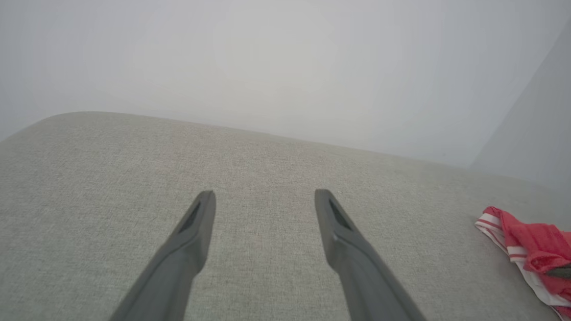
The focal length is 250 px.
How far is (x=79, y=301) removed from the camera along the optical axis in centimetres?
15.9

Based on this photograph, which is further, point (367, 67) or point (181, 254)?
point (367, 67)

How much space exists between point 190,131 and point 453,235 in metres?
0.376

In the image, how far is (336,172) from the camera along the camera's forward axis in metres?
0.349

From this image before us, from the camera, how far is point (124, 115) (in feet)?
1.339

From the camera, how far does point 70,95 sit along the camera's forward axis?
53.4 centimetres

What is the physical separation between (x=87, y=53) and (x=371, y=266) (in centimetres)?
66.8

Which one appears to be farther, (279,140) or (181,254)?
(279,140)

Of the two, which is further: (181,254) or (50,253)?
(50,253)

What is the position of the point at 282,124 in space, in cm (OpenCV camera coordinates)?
(-0.9, -9.0, 63.1)

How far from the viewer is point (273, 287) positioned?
20.1 centimetres

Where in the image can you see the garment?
[540,244]

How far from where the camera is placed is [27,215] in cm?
20.4

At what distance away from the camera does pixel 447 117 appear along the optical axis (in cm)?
67.7

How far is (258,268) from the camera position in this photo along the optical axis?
211 mm

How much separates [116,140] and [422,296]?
39.8 centimetres

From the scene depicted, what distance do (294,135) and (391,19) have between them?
13.04 inches

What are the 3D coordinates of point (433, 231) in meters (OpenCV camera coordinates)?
(0.164, 0.079, 0.287)
